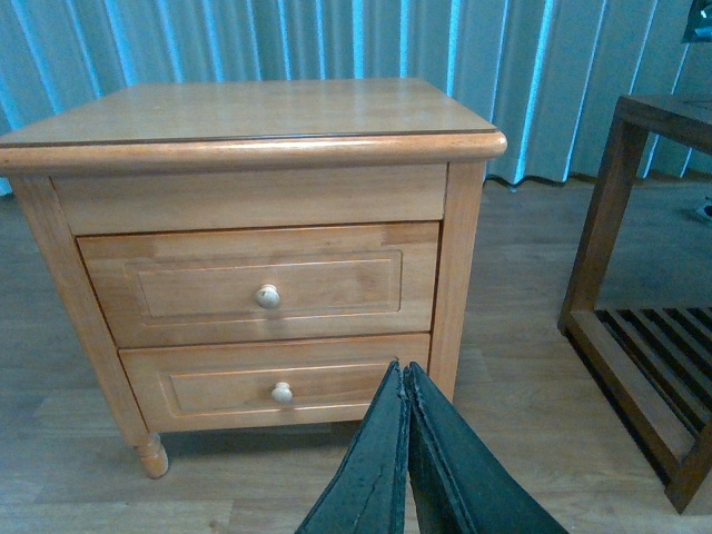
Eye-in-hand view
| spatial distance the shallower drawer at <201, 384> to the knob at <268, 296> | 17.3cm. |
| closer: the knob at <268, 296> or the dark wooden rack at <645, 335> | The knob. |
| sensor-to-shallower drawer at <201, 384> distance | 55.1cm. |
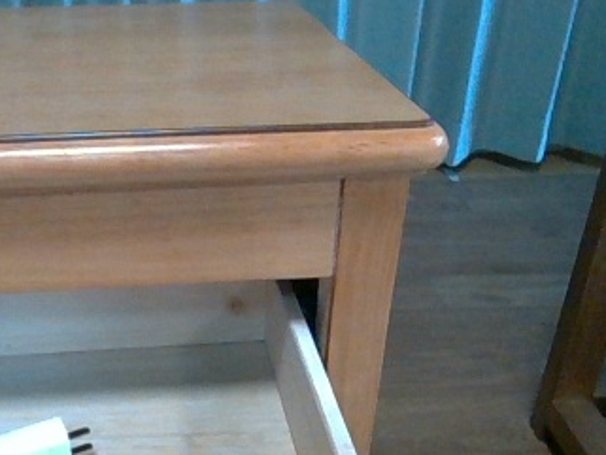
| spatial distance the point at <308, 289> to the point at <89, 142> | 18.0cm. |
| closer: the point at <233, 389> or the point at <136, 165> | The point at <136, 165>. |
| sensor-to-point at <444, 399> distance | 103.2cm. |
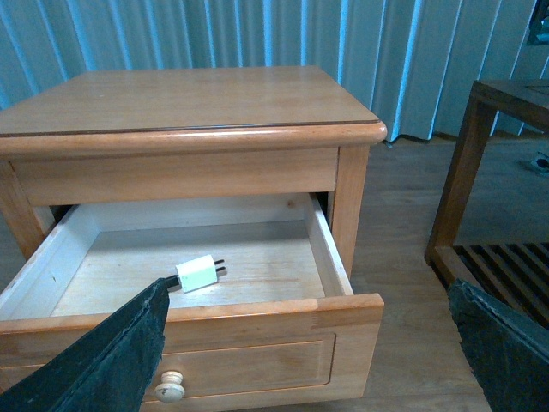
| spatial distance the drawer at <257, 313> to the point at <178, 247> | 27.2cm. |
| closer: the point at <531, 99> or the drawer at <257, 313> | The drawer at <257, 313>. |
| sensor-to-point at <178, 247> distance | 51.2cm. |
